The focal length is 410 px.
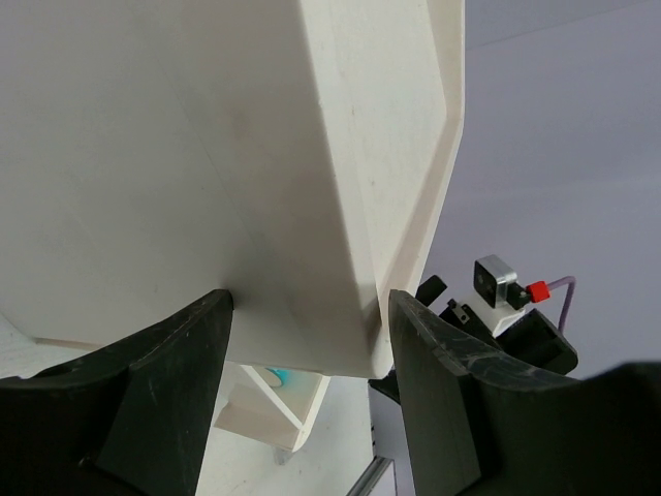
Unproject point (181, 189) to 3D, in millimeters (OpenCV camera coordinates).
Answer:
(-44, -19, 125)

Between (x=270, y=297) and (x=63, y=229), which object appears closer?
(x=270, y=297)

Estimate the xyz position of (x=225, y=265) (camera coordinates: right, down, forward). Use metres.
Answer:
(-0.033, 0.004, 0.138)

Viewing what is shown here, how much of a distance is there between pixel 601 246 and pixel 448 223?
0.230 metres

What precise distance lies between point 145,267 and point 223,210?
54 millimetres

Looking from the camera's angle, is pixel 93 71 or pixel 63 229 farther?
pixel 63 229

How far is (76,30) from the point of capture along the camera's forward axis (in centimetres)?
10.7

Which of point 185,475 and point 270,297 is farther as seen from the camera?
point 270,297

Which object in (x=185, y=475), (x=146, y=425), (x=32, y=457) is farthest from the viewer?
(x=185, y=475)

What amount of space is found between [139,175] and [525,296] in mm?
377

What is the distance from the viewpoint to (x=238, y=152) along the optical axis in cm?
11.0

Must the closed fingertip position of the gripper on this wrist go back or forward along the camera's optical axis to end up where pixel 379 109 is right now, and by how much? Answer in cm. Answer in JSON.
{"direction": "forward", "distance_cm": 11.0}

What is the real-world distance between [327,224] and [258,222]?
2.2cm

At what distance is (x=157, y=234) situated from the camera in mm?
142

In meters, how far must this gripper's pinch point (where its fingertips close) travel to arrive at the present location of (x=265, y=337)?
0.023

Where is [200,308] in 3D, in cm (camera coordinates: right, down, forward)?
(-3.6, 1.7, 11.9)

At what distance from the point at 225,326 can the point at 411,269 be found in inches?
5.05

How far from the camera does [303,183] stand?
109 mm

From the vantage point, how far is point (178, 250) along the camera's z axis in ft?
0.468

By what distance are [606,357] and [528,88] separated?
43.4cm

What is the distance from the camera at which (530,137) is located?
637 millimetres

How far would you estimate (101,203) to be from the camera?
143 mm

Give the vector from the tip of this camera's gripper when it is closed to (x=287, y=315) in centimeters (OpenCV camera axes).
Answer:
(-0.7, 0.6, -0.7)

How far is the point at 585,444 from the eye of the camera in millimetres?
43

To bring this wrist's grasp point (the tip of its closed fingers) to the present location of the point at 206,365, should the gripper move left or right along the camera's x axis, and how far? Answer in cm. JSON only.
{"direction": "left", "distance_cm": 2.9}

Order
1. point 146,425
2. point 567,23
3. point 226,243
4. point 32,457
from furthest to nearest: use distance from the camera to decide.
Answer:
1. point 567,23
2. point 226,243
3. point 146,425
4. point 32,457

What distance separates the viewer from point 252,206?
119mm
